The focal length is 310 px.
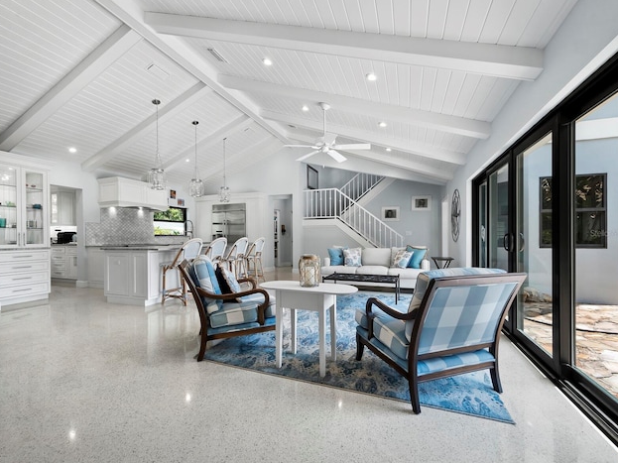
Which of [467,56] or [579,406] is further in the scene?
[467,56]

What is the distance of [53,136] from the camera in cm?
584

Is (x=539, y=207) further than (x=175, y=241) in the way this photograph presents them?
No

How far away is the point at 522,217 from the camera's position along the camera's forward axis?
125 inches

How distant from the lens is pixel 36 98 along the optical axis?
494cm

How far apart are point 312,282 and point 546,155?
2355mm

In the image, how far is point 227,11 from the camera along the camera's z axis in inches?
122

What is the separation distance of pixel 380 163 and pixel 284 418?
296 inches

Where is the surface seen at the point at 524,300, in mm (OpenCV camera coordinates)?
(2298, 741, 3273)

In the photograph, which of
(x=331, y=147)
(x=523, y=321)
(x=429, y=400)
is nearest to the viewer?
(x=429, y=400)

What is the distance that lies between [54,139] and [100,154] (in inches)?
37.1

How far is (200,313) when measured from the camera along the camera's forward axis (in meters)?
2.87

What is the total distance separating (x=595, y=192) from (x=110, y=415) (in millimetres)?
3569

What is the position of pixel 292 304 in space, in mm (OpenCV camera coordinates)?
(-144, 634, 2662)

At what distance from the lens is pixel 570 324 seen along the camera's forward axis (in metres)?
2.30

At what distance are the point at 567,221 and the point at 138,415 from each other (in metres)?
3.29

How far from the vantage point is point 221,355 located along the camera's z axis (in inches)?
116

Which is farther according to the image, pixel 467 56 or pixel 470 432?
pixel 467 56

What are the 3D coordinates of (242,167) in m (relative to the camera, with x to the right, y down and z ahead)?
(-2.15, -2.09, 10.03)

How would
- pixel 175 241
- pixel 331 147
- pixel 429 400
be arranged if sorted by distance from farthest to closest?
pixel 175 241 > pixel 331 147 > pixel 429 400

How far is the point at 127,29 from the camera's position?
3.99m

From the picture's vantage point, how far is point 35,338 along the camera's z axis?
139 inches

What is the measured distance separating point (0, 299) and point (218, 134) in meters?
5.22
